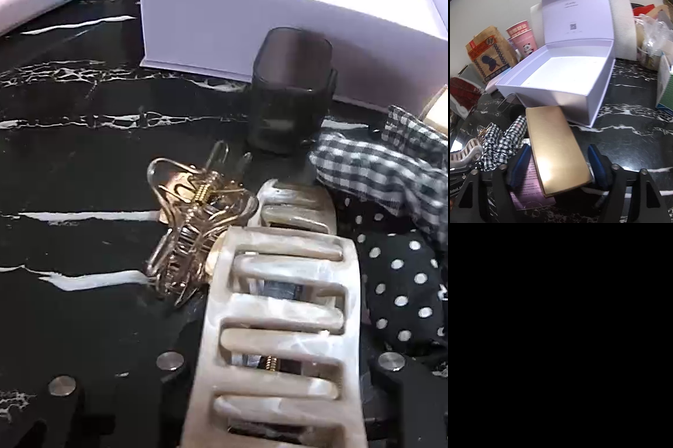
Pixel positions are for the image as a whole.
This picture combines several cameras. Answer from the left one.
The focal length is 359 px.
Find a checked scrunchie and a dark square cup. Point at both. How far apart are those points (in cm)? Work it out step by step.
Checked scrunchie: pixel (430, 191), depth ≈ 10.3 cm
Dark square cup: pixel (290, 86), depth ≈ 13.5 cm
Gap in the image plane ≈ 5.9 cm
Depth gap = 13.5 - 10.3 = 3.2 cm
Total distance = √(gap in the image plane² + depth gap²) = √(5.9² + 3.2²) = 6.7 cm
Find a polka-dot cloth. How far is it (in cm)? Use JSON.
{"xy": [401, 290], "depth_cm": 10.0}
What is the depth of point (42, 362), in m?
0.106
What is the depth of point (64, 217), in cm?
13.8
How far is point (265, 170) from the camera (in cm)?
16.7
